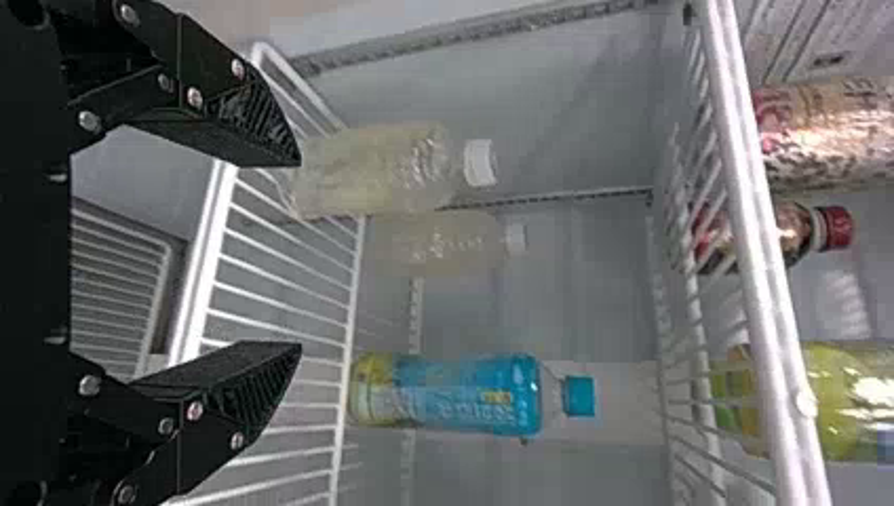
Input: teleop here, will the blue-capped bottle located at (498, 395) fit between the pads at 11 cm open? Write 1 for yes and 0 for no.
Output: 1
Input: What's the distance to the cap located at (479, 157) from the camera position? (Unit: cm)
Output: Approx. 29.5 cm
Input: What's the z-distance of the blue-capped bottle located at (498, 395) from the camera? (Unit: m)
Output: Approx. 0.349 m
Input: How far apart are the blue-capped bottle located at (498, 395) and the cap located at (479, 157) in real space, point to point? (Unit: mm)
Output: Approx. 180 mm
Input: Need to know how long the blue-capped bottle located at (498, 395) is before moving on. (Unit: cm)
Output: Approx. 20.0 cm
